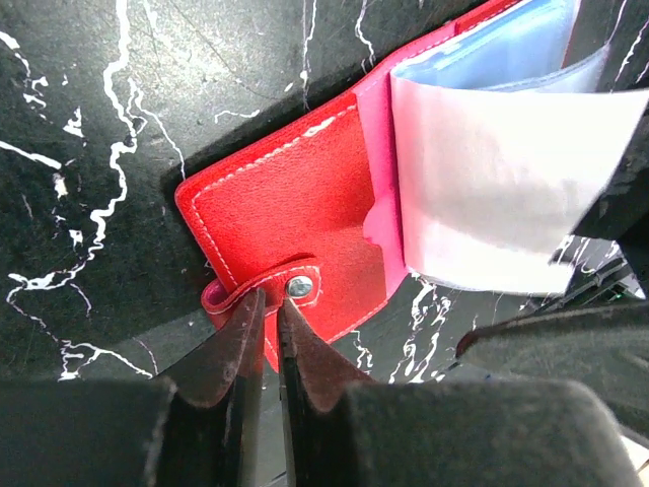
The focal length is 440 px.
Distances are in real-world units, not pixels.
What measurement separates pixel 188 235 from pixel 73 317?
0.131 feet

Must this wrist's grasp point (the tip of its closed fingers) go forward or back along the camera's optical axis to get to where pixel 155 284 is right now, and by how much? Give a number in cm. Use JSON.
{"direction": "back", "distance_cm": 1.9}

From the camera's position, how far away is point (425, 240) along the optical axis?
0.17 m

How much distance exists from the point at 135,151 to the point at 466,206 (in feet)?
0.36

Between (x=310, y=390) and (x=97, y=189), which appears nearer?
(x=310, y=390)

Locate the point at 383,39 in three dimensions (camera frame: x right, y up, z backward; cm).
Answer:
(1.7, 6.0, -13.1)

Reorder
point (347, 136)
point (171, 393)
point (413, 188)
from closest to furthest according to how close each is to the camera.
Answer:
point (171, 393), point (347, 136), point (413, 188)

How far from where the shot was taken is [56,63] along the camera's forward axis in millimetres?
83

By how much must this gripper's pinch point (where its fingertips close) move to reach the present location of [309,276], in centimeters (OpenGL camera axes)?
(1.4, 0.8, -0.7)

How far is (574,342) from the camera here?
11.2cm

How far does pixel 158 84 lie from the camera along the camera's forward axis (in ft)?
0.32

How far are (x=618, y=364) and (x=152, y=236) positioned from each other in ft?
0.41

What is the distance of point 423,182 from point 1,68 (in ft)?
0.41

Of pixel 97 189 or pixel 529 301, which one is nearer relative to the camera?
pixel 97 189

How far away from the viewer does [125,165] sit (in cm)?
10.4

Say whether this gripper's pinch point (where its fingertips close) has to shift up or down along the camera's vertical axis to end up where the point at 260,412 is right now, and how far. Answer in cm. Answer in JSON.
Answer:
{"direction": "down", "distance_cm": 6.2}

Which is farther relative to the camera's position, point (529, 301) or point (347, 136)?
point (529, 301)

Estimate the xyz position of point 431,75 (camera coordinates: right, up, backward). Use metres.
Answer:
(0.033, 0.052, -0.140)

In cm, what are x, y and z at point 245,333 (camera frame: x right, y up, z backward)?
(-1.9, -2.2, -10.5)

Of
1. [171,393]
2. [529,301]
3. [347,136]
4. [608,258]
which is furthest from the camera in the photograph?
[608,258]

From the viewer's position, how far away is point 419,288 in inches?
9.19

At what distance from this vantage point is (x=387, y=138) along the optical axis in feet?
0.49

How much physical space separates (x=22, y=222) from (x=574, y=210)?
0.16 m

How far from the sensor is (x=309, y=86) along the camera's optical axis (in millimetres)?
125

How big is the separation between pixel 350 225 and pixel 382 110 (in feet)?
0.13

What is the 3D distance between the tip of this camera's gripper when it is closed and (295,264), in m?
0.01

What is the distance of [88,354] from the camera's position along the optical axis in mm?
128
